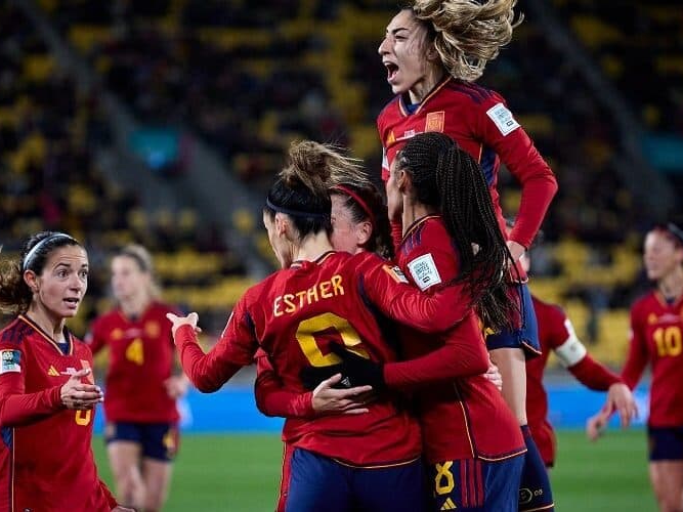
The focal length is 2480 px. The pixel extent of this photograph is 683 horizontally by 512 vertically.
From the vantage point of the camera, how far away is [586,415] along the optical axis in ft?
113

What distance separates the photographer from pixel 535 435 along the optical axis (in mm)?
12614

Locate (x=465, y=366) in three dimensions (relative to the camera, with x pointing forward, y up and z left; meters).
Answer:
(8.63, -0.38, -0.43)

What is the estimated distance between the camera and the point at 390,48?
34.8ft

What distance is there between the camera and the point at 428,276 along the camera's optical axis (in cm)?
870

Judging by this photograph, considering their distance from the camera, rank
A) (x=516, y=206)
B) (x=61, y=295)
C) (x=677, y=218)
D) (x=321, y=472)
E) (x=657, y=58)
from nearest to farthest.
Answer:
1. (x=321, y=472)
2. (x=61, y=295)
3. (x=677, y=218)
4. (x=516, y=206)
5. (x=657, y=58)

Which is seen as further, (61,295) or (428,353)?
(61,295)

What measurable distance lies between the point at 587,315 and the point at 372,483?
1197 inches

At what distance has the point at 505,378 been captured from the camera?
1019 centimetres

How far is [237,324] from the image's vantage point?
359 inches

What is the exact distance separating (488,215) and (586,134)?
4032 cm

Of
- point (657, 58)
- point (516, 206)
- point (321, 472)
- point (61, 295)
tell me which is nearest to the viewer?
point (321, 472)

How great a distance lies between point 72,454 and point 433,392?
180 centimetres

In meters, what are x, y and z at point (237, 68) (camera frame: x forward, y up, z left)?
(49.18, 3.72, 2.07)

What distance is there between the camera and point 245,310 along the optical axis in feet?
29.8

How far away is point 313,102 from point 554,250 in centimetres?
703

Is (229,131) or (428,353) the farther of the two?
(229,131)

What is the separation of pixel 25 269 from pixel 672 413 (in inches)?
280

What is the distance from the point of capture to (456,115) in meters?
10.4

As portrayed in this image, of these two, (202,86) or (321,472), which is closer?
(321,472)

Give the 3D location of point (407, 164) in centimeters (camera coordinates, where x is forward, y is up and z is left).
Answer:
(916, 34, -24)

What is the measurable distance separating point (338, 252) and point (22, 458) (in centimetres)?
169

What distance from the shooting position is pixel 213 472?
1070 inches
